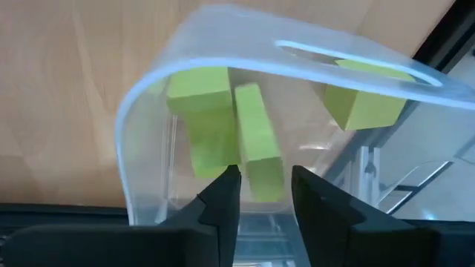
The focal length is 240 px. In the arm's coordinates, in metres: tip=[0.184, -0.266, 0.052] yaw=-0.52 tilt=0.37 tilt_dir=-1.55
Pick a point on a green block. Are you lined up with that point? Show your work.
Green block: at (260, 147)
Spot straight below the gripper: (261, 177)
Error right in the image ≈ -0.001 m
Error up in the image ≈ 0.017 m
Image right, in the arm's axes = (cos(yaw), sin(yaw)) = (cos(-0.52), sin(-0.52)) = (0.868, -0.497)
Image up, in the arm's axes = (-sin(yaw), cos(yaw)) = (0.497, 0.868)
Move = error right × image right + error up × image up = -0.001 × (0.868, -0.497) + 0.017 × (0.497, 0.868) = (0.008, 0.015) m
New position = tip + move = (0.184, -0.266) + (0.008, 0.015) = (0.192, -0.251) m
Distance to move = √(0.008² + 0.015²) = 0.017 m
Lined up (within 0.02 m)? 0.017 < 0.02, so yes
